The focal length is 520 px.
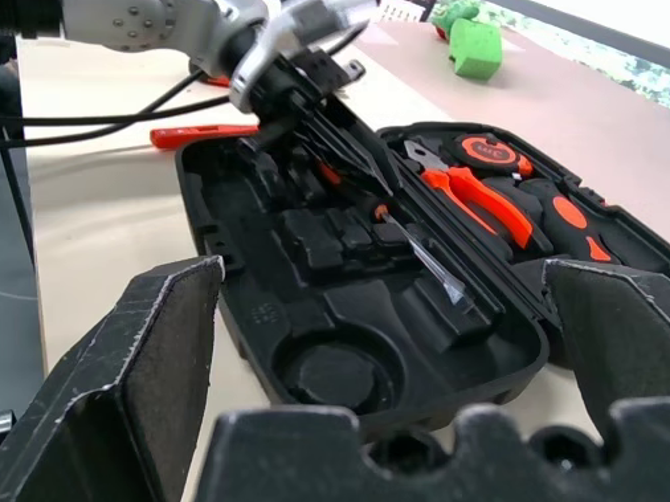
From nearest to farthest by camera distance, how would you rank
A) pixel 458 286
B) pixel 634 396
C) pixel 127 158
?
pixel 634 396, pixel 458 286, pixel 127 158

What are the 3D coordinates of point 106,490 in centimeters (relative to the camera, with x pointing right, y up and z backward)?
(-2.7, -2.8, -6.1)

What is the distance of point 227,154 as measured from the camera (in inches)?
14.26

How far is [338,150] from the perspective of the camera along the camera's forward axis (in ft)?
1.059

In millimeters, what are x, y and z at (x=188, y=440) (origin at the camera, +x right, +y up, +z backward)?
(-22, -28, -77)

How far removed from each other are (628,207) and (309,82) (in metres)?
0.287

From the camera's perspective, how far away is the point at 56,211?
32.2cm

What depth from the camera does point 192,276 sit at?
0.088 m

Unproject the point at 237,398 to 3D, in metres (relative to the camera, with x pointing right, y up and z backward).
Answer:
(-0.043, -0.065, -0.232)

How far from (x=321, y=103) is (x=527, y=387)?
0.200 metres

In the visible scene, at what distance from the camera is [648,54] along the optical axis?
82.2 centimetres

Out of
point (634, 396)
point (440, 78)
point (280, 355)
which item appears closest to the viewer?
point (634, 396)

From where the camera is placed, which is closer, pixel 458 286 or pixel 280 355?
pixel 280 355

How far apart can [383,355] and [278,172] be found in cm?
15.5

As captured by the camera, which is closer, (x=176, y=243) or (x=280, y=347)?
(x=280, y=347)

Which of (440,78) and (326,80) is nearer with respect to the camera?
(326,80)

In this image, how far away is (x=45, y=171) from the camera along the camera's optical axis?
35.4 cm

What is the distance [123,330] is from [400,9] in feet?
3.442

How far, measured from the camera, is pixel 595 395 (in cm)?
8.5

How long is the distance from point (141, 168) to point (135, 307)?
32.4 cm

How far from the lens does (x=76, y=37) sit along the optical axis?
1.000ft

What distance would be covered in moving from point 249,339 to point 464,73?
0.519 metres

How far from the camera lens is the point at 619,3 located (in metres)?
0.837
